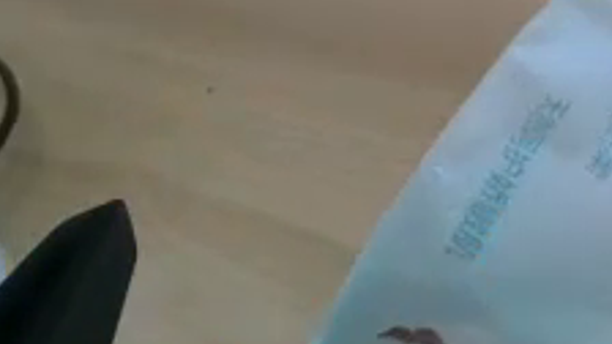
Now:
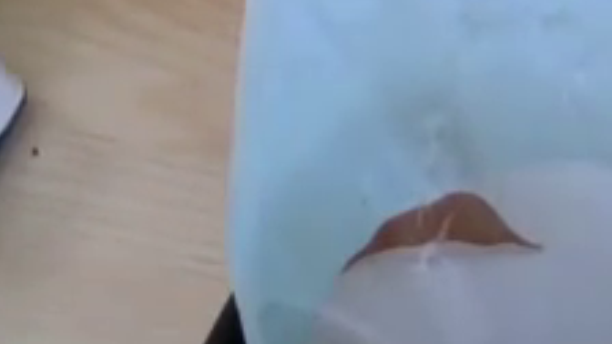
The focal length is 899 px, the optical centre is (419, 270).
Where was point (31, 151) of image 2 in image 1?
hidden
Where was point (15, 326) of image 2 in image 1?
out of view
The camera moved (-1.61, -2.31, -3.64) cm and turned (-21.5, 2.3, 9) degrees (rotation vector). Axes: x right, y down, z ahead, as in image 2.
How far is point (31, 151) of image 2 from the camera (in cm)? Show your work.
Match in image 1: hidden, so can't triangulate
Estimated depth ≈ 32.9 cm
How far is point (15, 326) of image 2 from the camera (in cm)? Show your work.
Match in image 1: out of view, so can't triangulate
Estimated depth ≈ 30.8 cm
